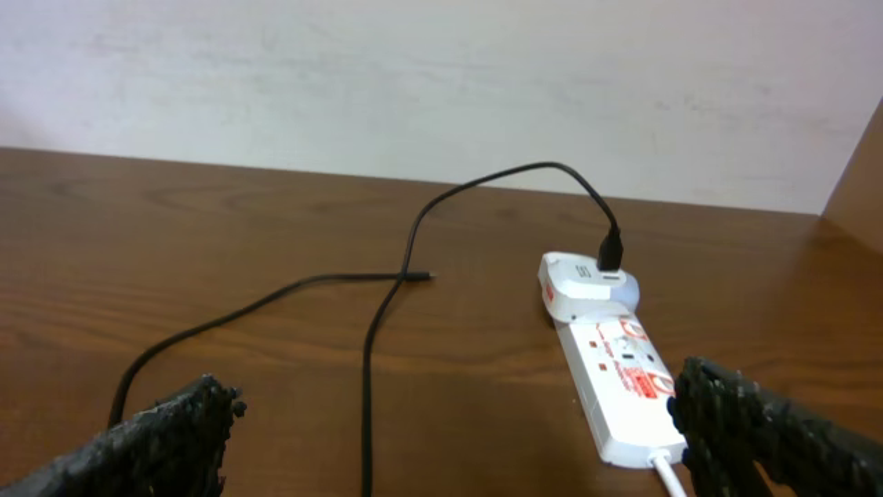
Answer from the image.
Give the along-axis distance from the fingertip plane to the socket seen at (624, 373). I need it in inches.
6.3
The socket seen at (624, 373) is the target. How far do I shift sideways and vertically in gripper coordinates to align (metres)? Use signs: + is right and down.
(+0.122, +0.126)
